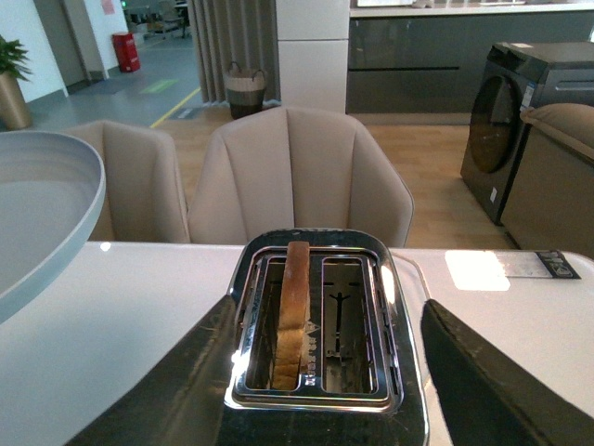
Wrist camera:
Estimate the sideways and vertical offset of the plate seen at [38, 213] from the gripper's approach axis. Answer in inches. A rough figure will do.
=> In gripper coordinates, pointing the fingers straight at the plate seen at [38, 213] calls for a shift of 7 inches to the left and 2 inches down.
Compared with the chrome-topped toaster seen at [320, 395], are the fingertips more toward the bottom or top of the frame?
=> The fingertips are closer to the top edge than the chrome-topped toaster seen at [320, 395].
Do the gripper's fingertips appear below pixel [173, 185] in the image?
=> Yes.
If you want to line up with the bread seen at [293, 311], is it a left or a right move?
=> Left!
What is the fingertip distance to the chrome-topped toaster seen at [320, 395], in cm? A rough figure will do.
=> About 17 centimetres from the chrome-topped toaster seen at [320, 395].
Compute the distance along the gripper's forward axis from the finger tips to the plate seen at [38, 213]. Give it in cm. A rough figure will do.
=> Around 15 centimetres forward.
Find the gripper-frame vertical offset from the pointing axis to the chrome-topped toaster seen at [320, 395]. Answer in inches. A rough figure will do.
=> The gripper's vertical error to the chrome-topped toaster seen at [320, 395], expressed in its own frame, is 6 inches down.
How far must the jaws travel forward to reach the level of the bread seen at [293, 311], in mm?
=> About 124 millimetres.
